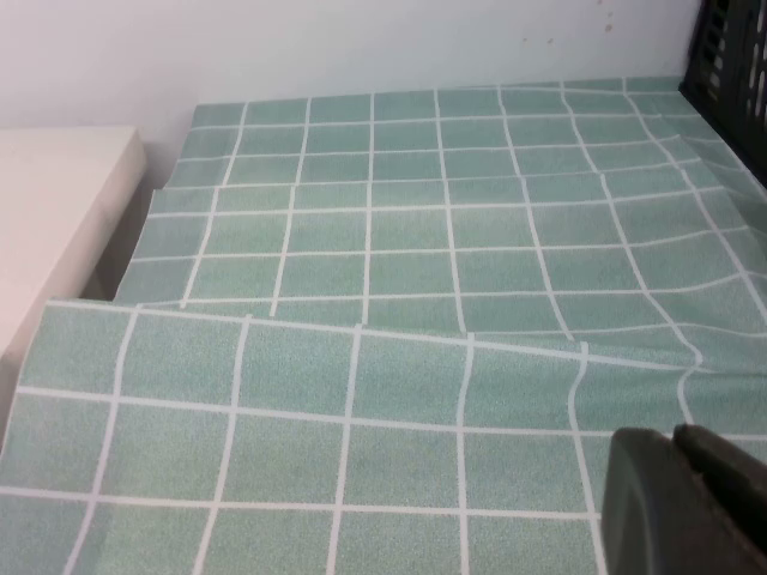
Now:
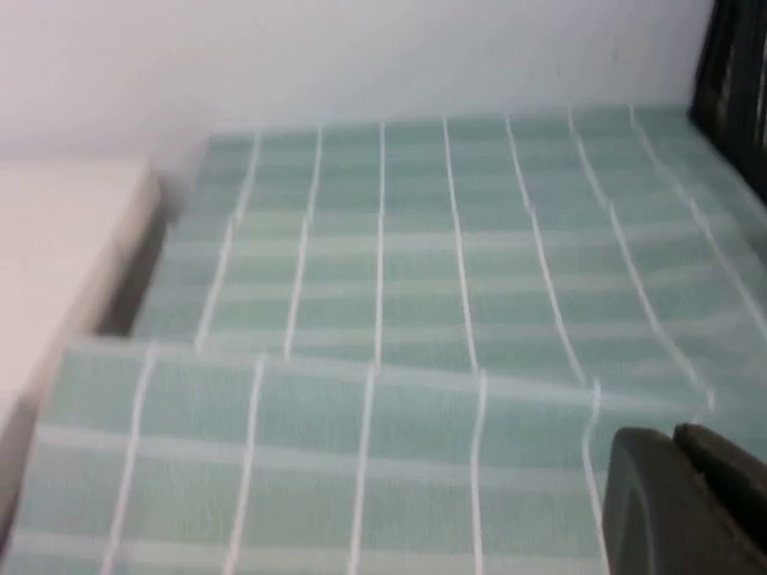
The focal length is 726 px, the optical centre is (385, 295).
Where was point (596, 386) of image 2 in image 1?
[583, 346]
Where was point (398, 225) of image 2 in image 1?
[387, 193]
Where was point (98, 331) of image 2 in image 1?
[83, 296]
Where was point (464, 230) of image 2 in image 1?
[454, 199]
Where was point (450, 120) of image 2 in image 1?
[440, 91]
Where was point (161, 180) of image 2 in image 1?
[147, 149]
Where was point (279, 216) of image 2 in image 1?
[268, 182]
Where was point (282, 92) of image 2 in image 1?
[271, 60]
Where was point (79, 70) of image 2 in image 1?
[66, 35]
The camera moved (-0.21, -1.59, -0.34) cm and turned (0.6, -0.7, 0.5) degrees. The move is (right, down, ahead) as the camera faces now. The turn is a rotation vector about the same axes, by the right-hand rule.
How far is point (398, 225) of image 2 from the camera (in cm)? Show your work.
Match in image 1: (387, 193)
Lens distortion: small
Corrected for the turn = (387, 193) rotated by (-0.6, 0.7, -0.5) degrees = (395, 201)
Parallax in y = 201 - 225 = -24 px
Pixels from centre = 201 - 295 = -94 px
Depth = (focal length × move down - pixels from centre × move ahead) / parallax = (726 × (-1.59) - (-94) × (-0.34)) / (-24) = (-1154.34 - 31.96) / (-24) = -1186.3 / (-24) = 49.4 cm
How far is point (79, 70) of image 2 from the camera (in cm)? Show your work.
Match in image 1: (66, 35)
Lens distortion: small
Corrected for the turn = (66, 35) rotated by (-0.6, 0.7, -0.5) degrees = (75, 48)
Parallax in y = 48 - 70 = -22 px
Pixels from centre = 48 - 295 = -247 px
Depth = (focal length × move down - pixels from centre × move ahead) / parallax = (726 × (-1.59) - (-247) × (-0.34)) / (-22) = (-1154.34 - 83.98) / (-22) = -1238.32 / (-22) = 56.3 cm
